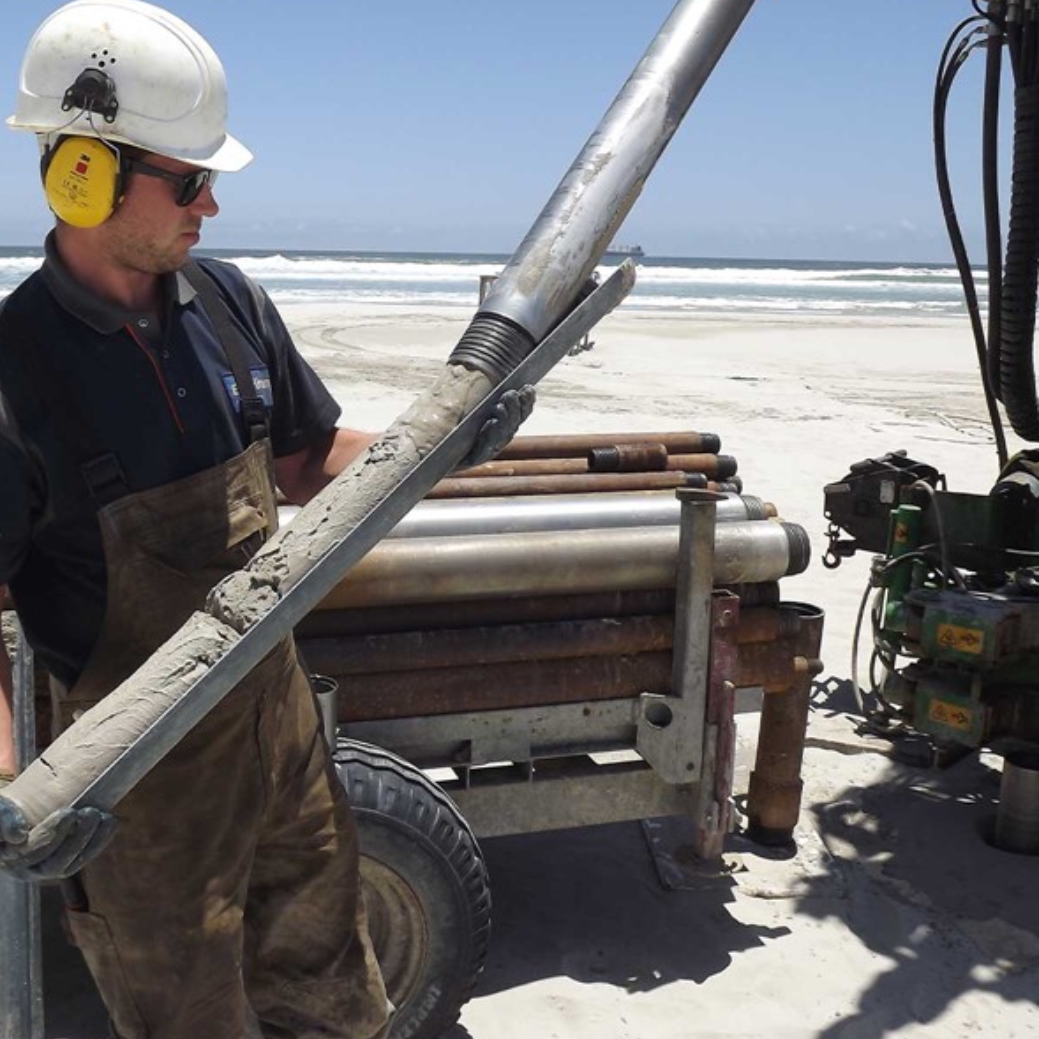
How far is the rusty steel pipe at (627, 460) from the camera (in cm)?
446.9
